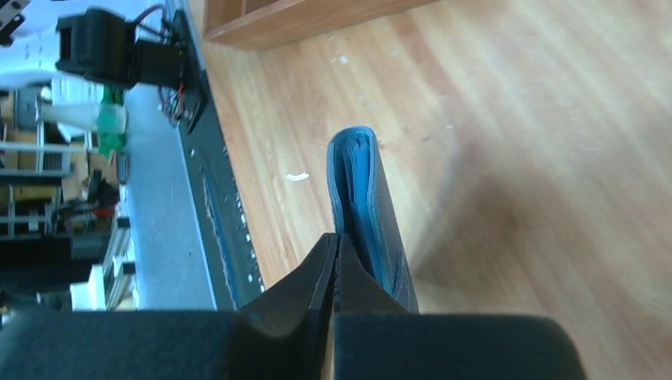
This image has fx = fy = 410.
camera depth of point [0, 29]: 32.5 cm
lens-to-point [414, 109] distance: 24.7 cm
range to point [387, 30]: 26.7 cm
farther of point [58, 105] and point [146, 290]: Point [58, 105]
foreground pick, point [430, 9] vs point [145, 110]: Point [430, 9]
